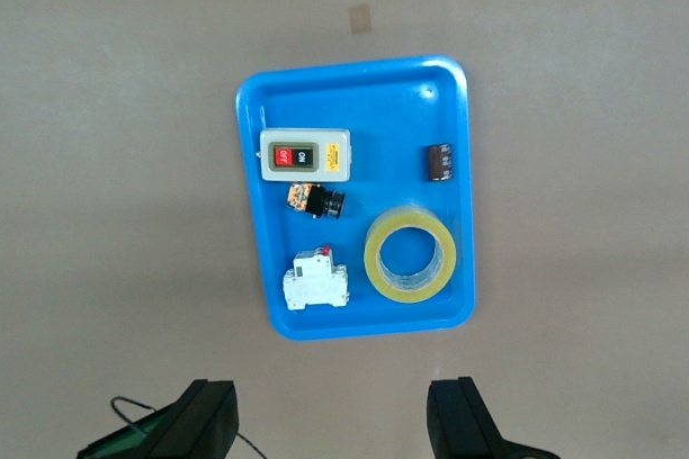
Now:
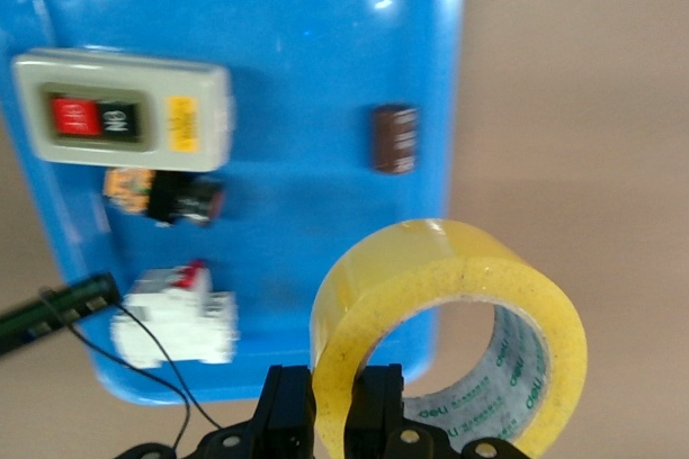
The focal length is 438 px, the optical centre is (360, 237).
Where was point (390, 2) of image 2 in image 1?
[432, 92]
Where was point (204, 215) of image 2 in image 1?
[336, 210]
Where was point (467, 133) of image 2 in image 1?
[483, 158]
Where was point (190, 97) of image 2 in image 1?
[337, 143]
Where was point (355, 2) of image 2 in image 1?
[415, 94]
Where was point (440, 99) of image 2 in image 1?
[464, 137]
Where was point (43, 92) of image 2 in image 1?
[271, 146]
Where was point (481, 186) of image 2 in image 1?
[496, 189]
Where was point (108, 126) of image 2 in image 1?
[297, 160]
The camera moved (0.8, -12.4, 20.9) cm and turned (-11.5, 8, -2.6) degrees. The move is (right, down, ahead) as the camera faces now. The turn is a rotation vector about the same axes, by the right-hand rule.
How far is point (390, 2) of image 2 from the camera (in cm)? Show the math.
In image 1: (432, 92)
Lens distortion: small
Without the rotation = (432, 92) rotated by (11.5, -8, 2.6) degrees = (383, -9)
Disparity in y = -9 − 2 = -11 px
Pixels from centre = -9 − 237 = -246 px
Depth = (focal length × move down − pixels from centre × move ahead) / disparity = (438 × (-12.4) − (-246) × 20.9) / (-11) = (-5431.2 − (-5141.4)) / (-11) = -289.8 / (-11) = 26.3 cm
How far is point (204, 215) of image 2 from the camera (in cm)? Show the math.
In image 1: (336, 210)
Lens distortion: small
Without the rotation = (336, 210) rotated by (11.5, -8, 2.6) degrees = (275, 115)
Disparity in y = 115 − 215 = -100 px
Pixels from centre = 115 − 237 = -122 px
Depth = (focal length × move down − pixels from centre × move ahead) / disparity = (438 × (-12.4) − (-122) × 20.9) / (-100) = (-5431.2 − (-2549.8)) / (-100) = -2881.4 / (-100) = 28.8 cm
